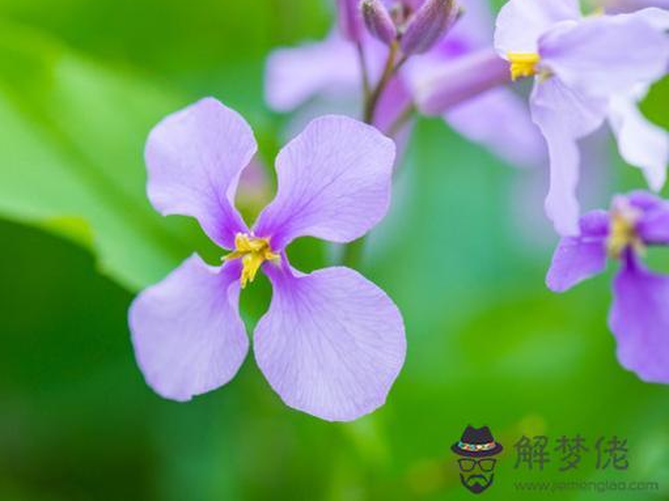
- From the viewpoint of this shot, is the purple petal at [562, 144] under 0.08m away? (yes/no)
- no
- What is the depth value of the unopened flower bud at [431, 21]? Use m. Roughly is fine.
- 0.18m
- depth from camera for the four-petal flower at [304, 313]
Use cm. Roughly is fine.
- 18cm
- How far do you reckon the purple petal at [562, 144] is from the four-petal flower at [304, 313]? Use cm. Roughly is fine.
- 3cm
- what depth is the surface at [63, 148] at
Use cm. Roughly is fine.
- 23cm
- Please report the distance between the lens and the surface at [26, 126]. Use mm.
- 228mm
